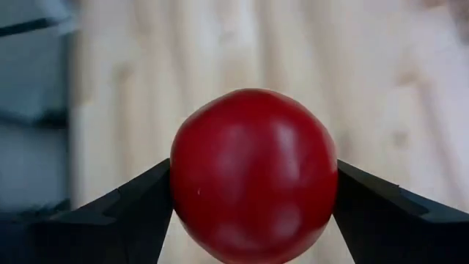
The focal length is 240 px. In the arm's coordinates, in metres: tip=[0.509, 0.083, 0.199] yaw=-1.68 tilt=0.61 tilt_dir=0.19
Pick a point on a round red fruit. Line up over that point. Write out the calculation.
Round red fruit: at (252, 176)
Going straight down, the gripper lands at: (256, 170)
Error right in the image ≈ 0.002 m
Error up in the image ≈ -0.004 m
Image right, in the arm's axes = (cos(yaw), sin(yaw)) = (cos(-1.68), sin(-1.68)) = (-0.109, -0.994)
Image up, in the arm's axes = (-sin(yaw), cos(yaw)) = (0.994, -0.109)
Move = error right · image right + error up · image up = 0.002 · (-0.109, -0.994) + (-0.004) · (0.994, -0.109) = (-0.004, -0.002) m
Target = tip + move = (0.509, 0.083) + (-0.004, -0.002) = (0.505, 0.081) m
Distance to move = √((-0.004)² + (-0.002)²) = 0.004 m
Lined up to begin with (within 0.02 m)? 0.004 < 0.02, so yes
